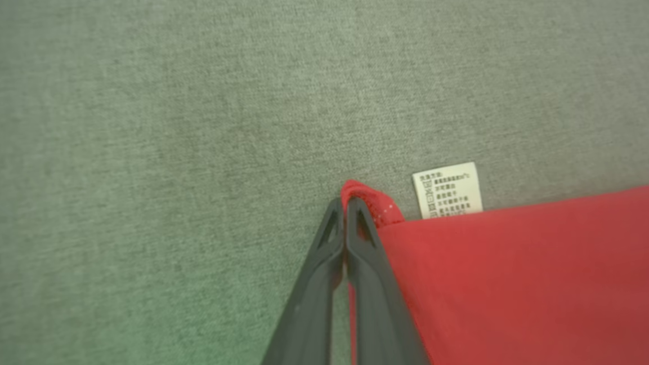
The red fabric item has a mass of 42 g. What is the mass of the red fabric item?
The mass of the red fabric item is 42 g.
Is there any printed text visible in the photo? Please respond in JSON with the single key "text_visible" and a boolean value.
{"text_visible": true}
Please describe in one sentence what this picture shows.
A dark two-fingered gripper is pinching the corner of a red fabric item with a white printed label, above a grey-green surface.
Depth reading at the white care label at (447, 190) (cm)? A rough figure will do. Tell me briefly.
It's 11 centimetres away.
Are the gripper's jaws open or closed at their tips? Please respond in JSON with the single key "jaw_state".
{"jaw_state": "closed"}
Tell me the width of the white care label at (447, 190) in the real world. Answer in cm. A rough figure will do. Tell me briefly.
Around 2 centimetres across.
